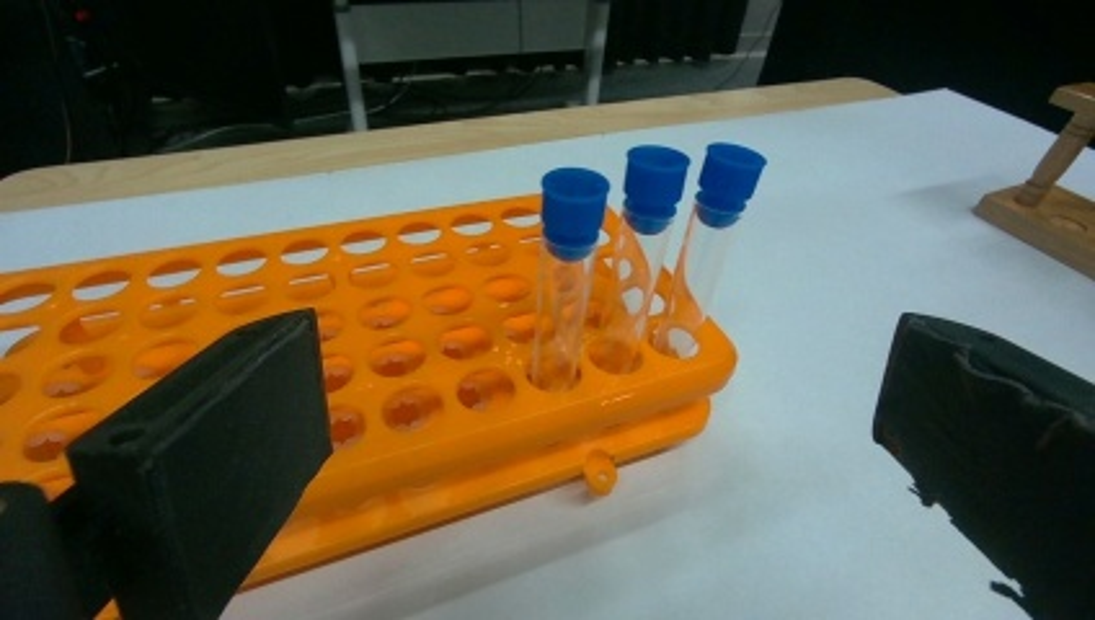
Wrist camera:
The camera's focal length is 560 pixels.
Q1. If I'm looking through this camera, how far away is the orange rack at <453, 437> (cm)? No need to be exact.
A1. That's 16 cm.

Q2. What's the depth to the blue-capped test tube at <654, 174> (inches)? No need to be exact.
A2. Roughly 5 in.

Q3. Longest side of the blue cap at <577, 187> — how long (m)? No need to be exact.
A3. 0.02 m, roughly.

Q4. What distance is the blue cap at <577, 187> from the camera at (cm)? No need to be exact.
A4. Around 14 cm.

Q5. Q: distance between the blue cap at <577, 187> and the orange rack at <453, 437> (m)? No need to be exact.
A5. Best guess: 0.08 m.

